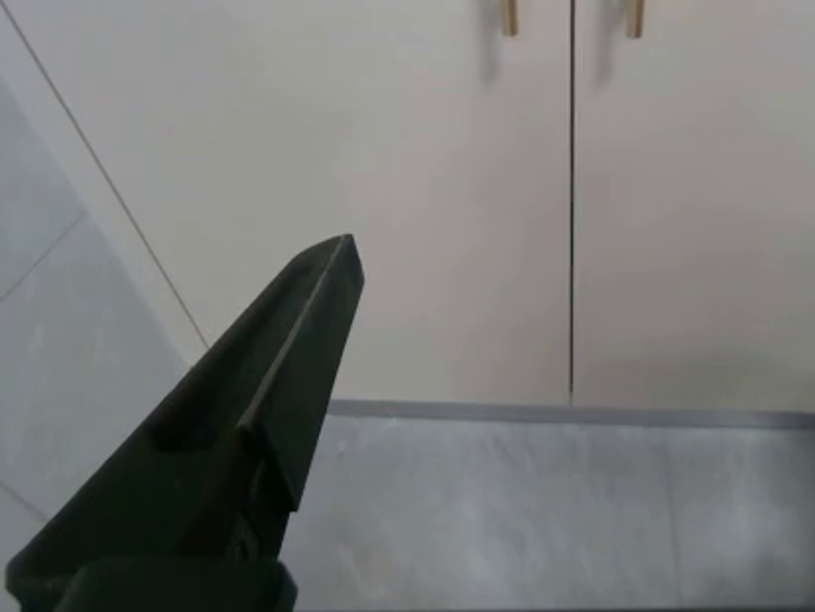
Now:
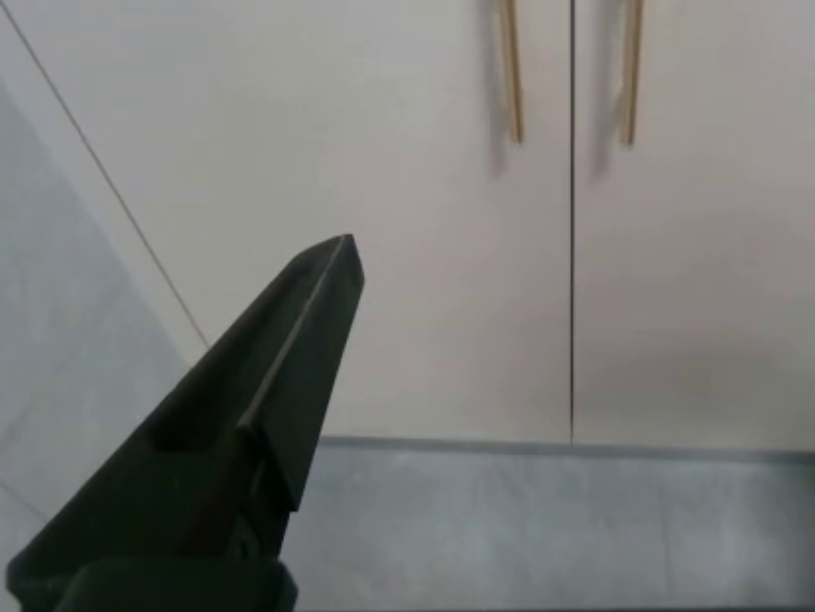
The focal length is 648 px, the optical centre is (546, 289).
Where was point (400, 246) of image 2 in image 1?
[382, 177]
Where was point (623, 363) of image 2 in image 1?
[626, 313]
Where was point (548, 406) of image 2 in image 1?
[545, 364]
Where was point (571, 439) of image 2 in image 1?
[570, 402]
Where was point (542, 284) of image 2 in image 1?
[539, 220]
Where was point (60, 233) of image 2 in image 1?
[3, 159]
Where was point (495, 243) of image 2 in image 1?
[486, 171]
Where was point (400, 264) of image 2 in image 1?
[383, 198]
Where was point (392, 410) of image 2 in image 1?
[378, 370]
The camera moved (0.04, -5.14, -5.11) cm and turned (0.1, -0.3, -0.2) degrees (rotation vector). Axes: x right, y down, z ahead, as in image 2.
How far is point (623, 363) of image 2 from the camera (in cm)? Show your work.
Match in image 1: (626, 313)
Lens distortion: small
Corrected for the turn = (626, 313) rotated by (-0.1, 0.3, 0.2) degrees = (629, 314)
Shift in y = 314 - 363 = -49 px
Pixels from centre = 314 - 289 = 25 px
Depth = (focal length · move down - pixels from centre · move ahead) / shift = (648 · (-5.14) - 25 · (-5.11)) / (-49) = (-3330.72 - (-127.75)) / (-49) = -3202.97 / (-49) = 65.4 cm
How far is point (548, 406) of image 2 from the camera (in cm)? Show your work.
Match in image 1: (545, 364)
Lens distortion: small
Corrected for the turn = (545, 364) rotated by (-0.1, 0.3, 0.2) degrees = (548, 365)
Shift in y = 365 - 406 = -41 px
Pixels from centre = 365 - 289 = 76 px
Depth = (focal length · move down - pixels from centre · move ahead) / shift = (648 · (-5.14) - 76 · (-5.11)) / (-41) = (-3330.72 - (-388.36)) / (-41) = -2942.36 / (-41) = 71.8 cm
